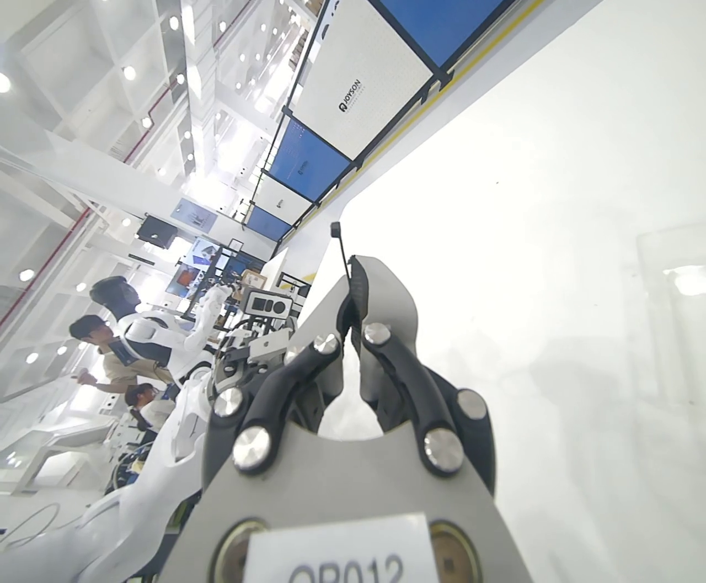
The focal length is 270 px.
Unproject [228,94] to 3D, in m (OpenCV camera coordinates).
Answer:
(-2.701, -3.841, 5.146)

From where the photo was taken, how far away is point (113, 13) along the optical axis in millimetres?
3902

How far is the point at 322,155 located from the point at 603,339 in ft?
11.509

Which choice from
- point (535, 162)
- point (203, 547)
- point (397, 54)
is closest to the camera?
point (203, 547)

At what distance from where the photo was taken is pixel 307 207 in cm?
434.8

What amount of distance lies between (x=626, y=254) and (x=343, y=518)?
243mm

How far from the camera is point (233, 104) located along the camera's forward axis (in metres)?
5.250

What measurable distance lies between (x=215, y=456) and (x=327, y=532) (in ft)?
0.104

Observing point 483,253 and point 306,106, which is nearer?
point 483,253

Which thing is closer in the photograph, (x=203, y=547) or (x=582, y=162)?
(x=203, y=547)

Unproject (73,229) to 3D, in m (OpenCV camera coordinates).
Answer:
(-5.897, -0.995, 5.059)

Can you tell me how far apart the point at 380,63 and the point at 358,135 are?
0.744 metres

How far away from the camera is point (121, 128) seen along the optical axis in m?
4.795

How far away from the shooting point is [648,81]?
0.215 metres

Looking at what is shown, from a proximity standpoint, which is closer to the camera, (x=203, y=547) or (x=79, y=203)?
(x=203, y=547)

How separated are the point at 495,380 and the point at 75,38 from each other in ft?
23.719

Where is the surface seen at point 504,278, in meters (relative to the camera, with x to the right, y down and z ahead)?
(0.147, 0.000, 0.249)

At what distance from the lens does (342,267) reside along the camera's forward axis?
2.020 feet

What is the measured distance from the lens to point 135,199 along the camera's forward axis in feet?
14.024

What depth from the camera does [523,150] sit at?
302 mm

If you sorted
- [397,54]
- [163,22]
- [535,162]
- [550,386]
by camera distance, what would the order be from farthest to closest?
[163,22]
[397,54]
[535,162]
[550,386]

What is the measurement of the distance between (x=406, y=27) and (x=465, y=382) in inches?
103.21

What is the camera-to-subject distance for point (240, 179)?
5798 mm
